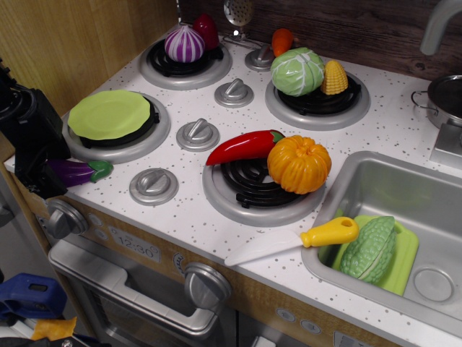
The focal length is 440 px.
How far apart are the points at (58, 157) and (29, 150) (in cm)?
7.8
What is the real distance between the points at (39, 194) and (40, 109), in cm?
9.8
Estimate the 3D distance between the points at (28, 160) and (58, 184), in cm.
4.5
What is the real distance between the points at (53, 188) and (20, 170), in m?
0.05
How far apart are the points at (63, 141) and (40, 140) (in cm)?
6.3
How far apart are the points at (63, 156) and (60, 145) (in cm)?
1.8
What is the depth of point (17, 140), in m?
0.43
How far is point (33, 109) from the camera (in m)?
0.41
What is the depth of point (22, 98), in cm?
41.3
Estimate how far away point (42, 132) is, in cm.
42.7
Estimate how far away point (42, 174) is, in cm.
43.3
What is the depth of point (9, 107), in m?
0.41
